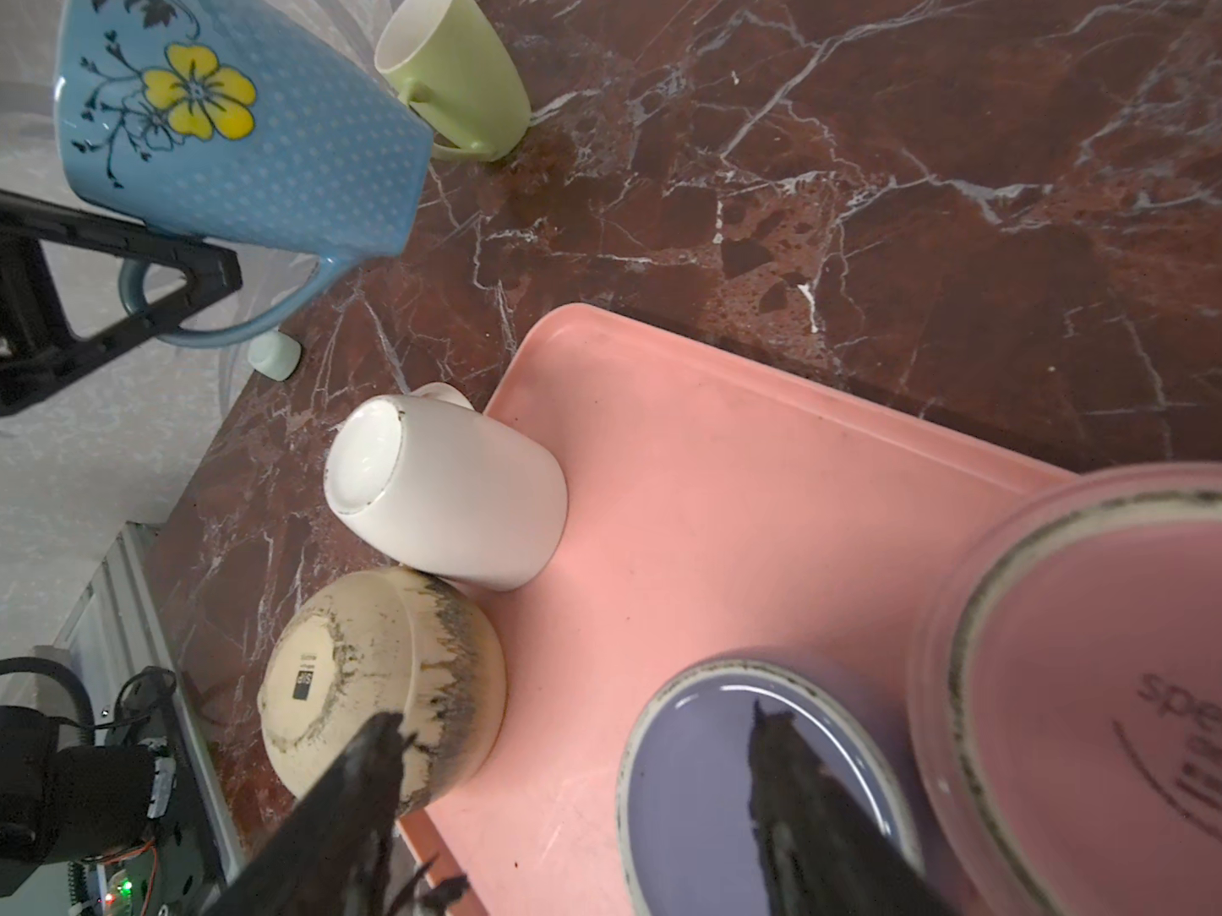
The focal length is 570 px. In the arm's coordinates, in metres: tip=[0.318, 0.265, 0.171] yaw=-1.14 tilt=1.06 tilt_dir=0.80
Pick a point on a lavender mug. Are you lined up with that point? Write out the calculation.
Lavender mug: at (690, 771)
Going straight down, the gripper lands at: (724, 740)
Offset right in the picture: about -0.011 m
Offset up in the picture: about -0.007 m
Picture right, in the arm's axes = (cos(yaw), sin(yaw)) = (cos(-1.14), sin(-1.14)) = (0.418, -0.909)
Picture up, in the arm's axes = (-sin(yaw), cos(yaw)) = (0.909, 0.418)
Move = offset right * picture right + offset up * picture up = -0.011 * (0.418, -0.909) + (-0.007) * (0.909, 0.418) = (-0.011, 0.007) m
Goal = tip + move = (0.318, 0.265) + (-0.011, 0.007) = (0.307, 0.272) m
Distance to move = sqrt((-0.011)^2 + 0.007^2) = 0.013 m
Lined up (within 0.02 m)? 0.013 < 0.02, so yes
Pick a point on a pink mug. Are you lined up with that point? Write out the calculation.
Pink mug: at (1183, 692)
Going straight down, the gripper lands at: (724, 740)
Offset right in the picture: about 0.085 m
Offset up in the picture: about 0.006 m
Picture right, in the arm's axes = (cos(yaw), sin(yaw)) = (cos(-1.14), sin(-1.14)) = (0.418, -0.909)
Picture up, in the arm's axes = (-sin(yaw), cos(yaw)) = (0.909, 0.418)
Move = offset right * picture right + offset up * picture up = 0.085 * (0.418, -0.909) + 0.006 * (0.909, 0.418) = (0.041, -0.075) m
Goal = tip + move = (0.318, 0.265) + (0.041, -0.075) = (0.359, 0.190) m
Distance to move = sqrt(0.041^2 + (-0.075)^2) = 0.085 m
Lined up (within 0.02 m)? 0.085 >= 0.02, so no
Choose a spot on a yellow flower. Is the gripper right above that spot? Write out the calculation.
Yellow flower: at (199, 90)
Going straight down, the gripper lands at: (724, 740)
Offset right in the picture: about -0.096 m
Offset up in the picture: about 0.159 m
Picture right, in the arm's axes = (cos(yaw), sin(yaw)) = (cos(-1.14), sin(-1.14)) = (0.418, -0.909)
Picture up, in the arm's axes = (-sin(yaw), cos(yaw)) = (0.909, 0.418)
Move = offset right * picture right + offset up * picture up = -0.096 * (0.418, -0.909) + 0.159 * (0.909, 0.418) = (0.104, 0.154) m
Goal = tip + move = (0.318, 0.265) + (0.104, 0.154) = (0.422, 0.419) m
Distance to move = sqrt(0.104^2 + 0.154^2) = 0.186 m
Lined up (within 0.02 m)? 0.186 >= 0.02, so no
